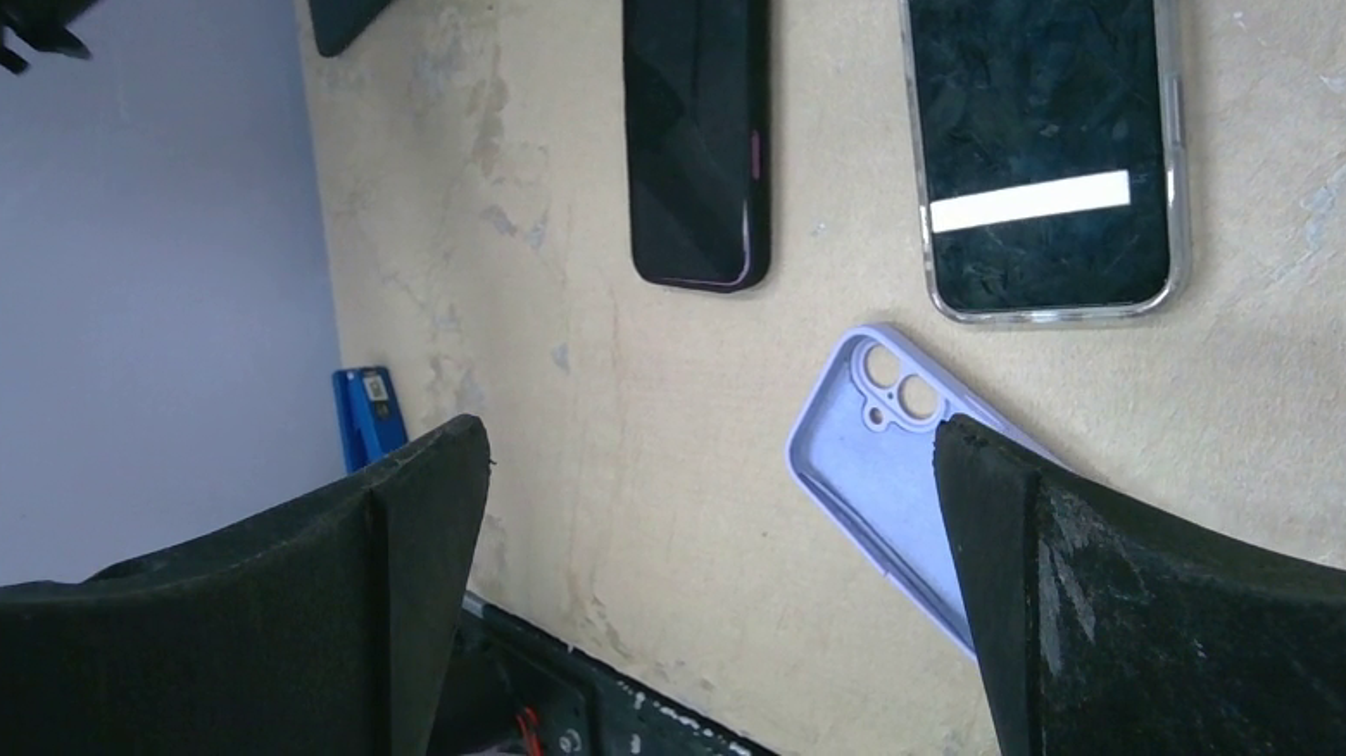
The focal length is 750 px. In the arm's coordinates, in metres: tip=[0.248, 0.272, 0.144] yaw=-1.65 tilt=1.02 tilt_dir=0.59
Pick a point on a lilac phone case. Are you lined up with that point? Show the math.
Lilac phone case: at (860, 446)
Going straight down, the gripper lands at: (1005, 353)
Error right in the image ≈ -0.053 m
Error up in the image ≈ -0.041 m
Image right, in the arm's axes = (cos(yaw), sin(yaw)) = (cos(-1.65), sin(-1.65)) = (-0.079, -0.997)
Image up, in the arm's axes = (-sin(yaw), cos(yaw)) = (0.997, -0.079)
Move = error right × image right + error up × image up = -0.053 × (-0.079, -0.997) + (-0.041) × (0.997, -0.079) = (-0.037, 0.056) m
New position = tip + move = (0.248, 0.272) + (-0.037, 0.056) = (0.211, 0.328) m
Distance to move = √((-0.037)² + 0.056²) = 0.067 m
Lined up (within 0.02 m)? 0.067 ≥ 0.02, so no
